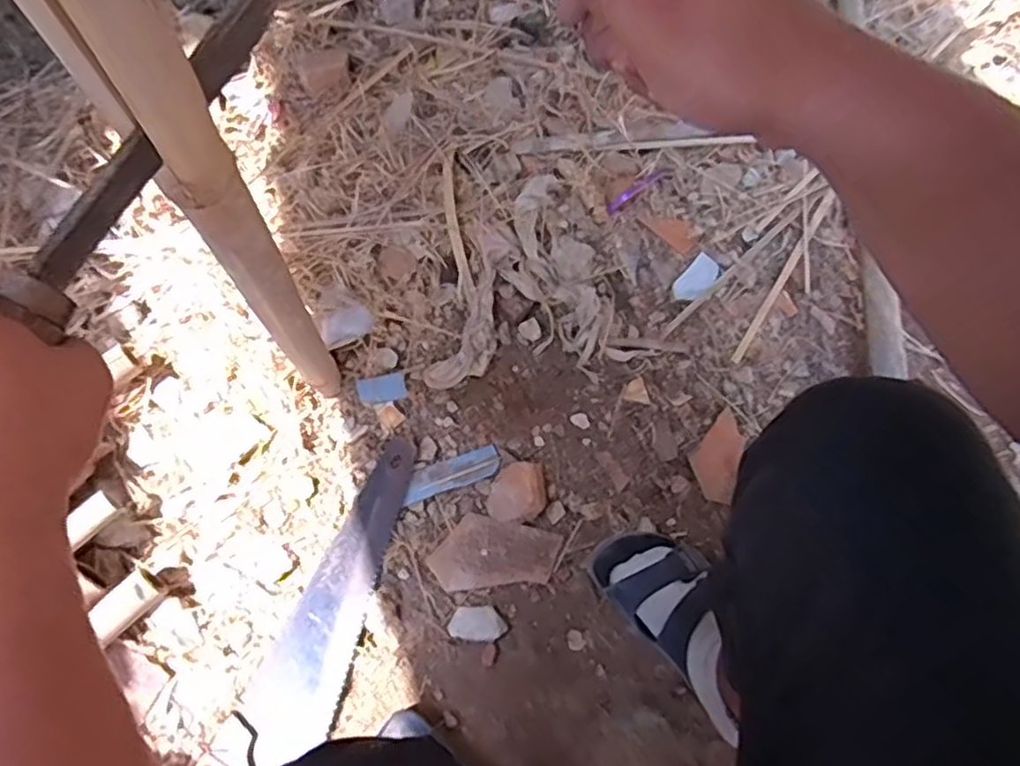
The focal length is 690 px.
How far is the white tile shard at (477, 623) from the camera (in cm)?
78.8
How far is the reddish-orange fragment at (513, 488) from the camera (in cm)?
83.0
